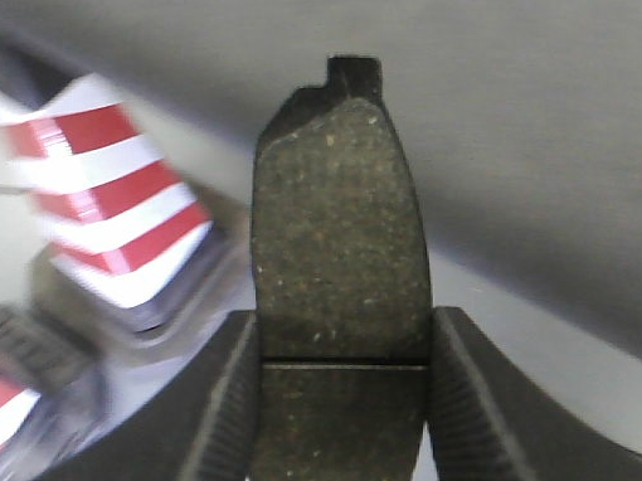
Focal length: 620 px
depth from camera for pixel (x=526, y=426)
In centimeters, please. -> 8.0 centimeters
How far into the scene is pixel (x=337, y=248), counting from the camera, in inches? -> 4.6 inches
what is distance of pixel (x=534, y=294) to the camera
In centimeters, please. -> 31.3 centimeters
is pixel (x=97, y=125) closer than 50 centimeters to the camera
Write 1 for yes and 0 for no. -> 0
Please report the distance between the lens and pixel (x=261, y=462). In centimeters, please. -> 12.3 centimeters
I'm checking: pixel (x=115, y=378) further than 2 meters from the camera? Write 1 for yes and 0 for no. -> 0
